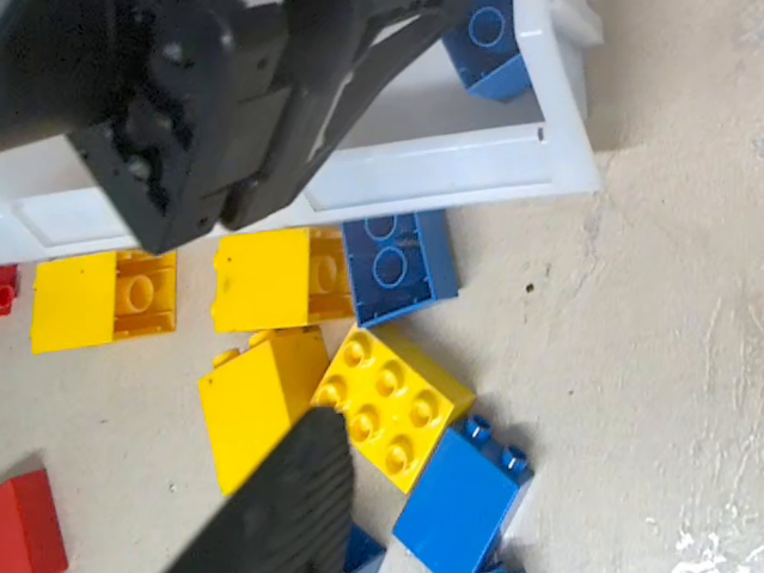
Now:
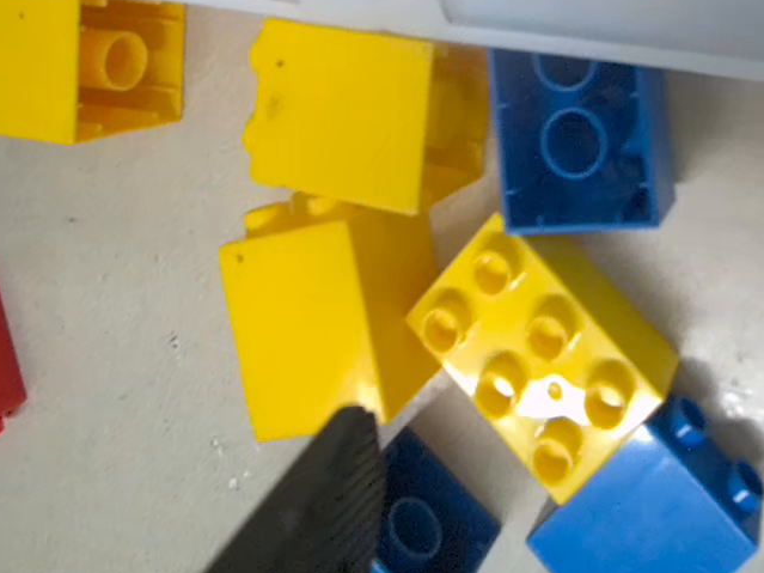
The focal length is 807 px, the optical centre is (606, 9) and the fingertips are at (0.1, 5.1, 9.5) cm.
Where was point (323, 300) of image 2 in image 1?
[261, 399]
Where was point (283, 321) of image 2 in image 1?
[238, 418]
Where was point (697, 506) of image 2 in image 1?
[487, 475]
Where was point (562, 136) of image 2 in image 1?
[384, 265]
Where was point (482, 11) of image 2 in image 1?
[329, 201]
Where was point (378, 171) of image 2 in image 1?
[284, 306]
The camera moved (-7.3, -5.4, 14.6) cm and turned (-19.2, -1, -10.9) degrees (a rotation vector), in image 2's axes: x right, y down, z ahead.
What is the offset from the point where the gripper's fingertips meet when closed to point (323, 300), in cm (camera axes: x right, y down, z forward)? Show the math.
Match in image 1: (261, 399)
Lens distortion: small, but non-square pixels can throw off triangulation
Estimated depth ≈ 16.5 cm
Right of the camera ≈ -5.8 cm
Down from the camera ≈ 5.6 cm
From the fingertips = (right, down, depth) - fingertips = (-5.8, 5.6, 16.5) - (0.1, 5.1, 9.5) = (-5.9, 0.5, 7.0) cm
Between the fingers? no
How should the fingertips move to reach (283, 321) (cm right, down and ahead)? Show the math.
Match in image 1: (238, 418)
Lens distortion: small, but non-square pixels can throw off triangulation
Estimated depth ≈ 16.7 cm
Right of the camera ≈ -6.7 cm
Down from the camera ≈ 6.0 cm
From the fingertips = (right, down, depth) - fingertips = (-6.7, 6.0, 16.7) - (0.1, 5.1, 9.5) = (-6.8, 0.9, 7.2) cm
Between the fingers? no
